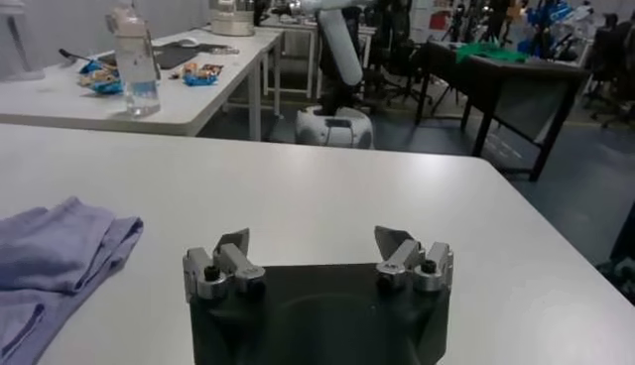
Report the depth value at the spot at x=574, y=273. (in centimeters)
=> 37.9cm.
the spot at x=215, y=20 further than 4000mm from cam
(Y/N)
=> N.
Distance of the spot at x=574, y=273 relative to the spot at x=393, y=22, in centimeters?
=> 368.2cm.
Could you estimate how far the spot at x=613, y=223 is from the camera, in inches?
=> 77.6in.
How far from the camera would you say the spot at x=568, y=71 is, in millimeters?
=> 1946mm.
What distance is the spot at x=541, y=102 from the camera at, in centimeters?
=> 218.3cm.
